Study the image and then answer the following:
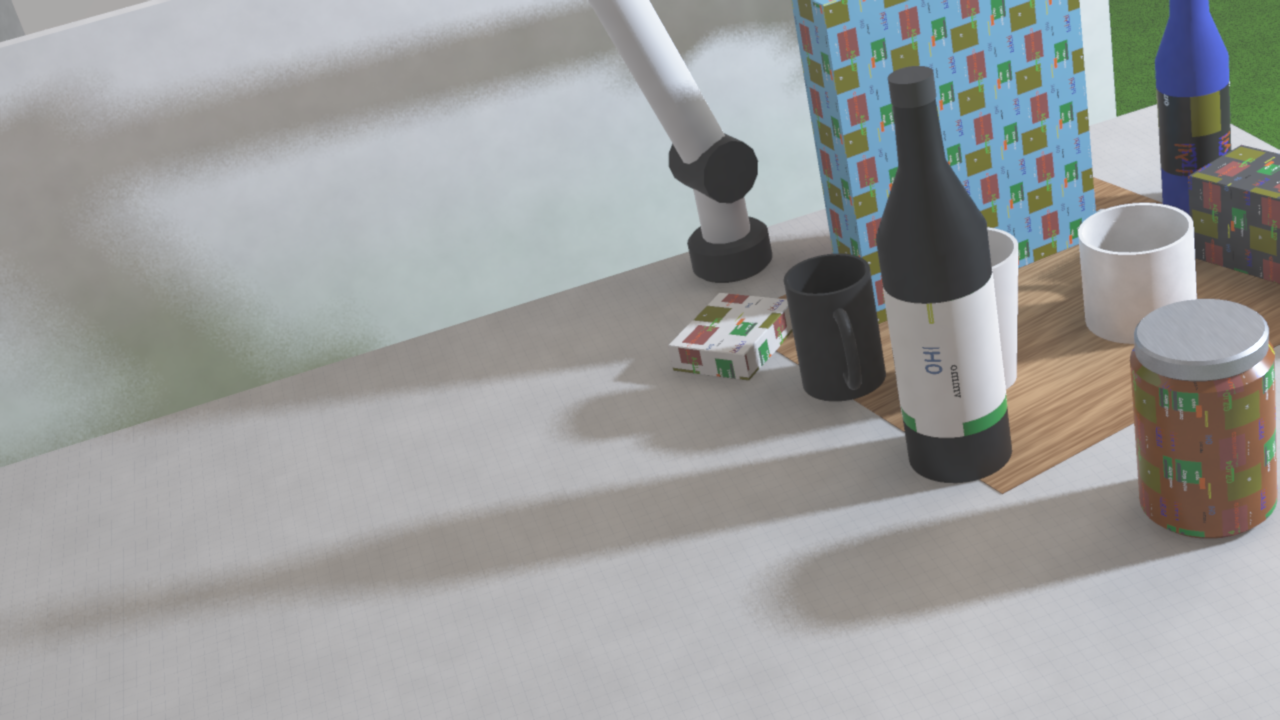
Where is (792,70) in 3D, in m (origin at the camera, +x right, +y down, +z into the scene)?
(0.159, -0.303, 1.745)

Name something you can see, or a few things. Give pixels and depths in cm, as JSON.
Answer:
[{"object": "mug", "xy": [1136, 274], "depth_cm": 128.7}, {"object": "bottle", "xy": [940, 300], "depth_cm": 113.3}]

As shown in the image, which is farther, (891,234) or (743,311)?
(743,311)

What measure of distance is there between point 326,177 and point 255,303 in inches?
5.98

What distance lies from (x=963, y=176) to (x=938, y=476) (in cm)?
30.8

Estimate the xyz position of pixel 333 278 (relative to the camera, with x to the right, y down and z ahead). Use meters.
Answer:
(-0.314, -0.083, 1.708)

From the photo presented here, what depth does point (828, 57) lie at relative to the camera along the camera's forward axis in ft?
4.299

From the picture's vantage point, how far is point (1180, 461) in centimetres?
107.1

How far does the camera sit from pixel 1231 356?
103.0 cm

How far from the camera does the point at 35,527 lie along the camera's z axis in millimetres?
1424

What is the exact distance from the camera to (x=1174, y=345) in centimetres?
105.3

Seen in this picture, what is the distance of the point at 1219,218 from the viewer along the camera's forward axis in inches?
53.98

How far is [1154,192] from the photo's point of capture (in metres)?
1.533

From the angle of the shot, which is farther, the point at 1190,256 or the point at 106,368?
the point at 106,368

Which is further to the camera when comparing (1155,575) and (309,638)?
(309,638)

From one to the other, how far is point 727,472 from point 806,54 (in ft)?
1.135

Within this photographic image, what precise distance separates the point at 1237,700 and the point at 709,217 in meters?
0.712

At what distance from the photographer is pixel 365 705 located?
1.129 metres
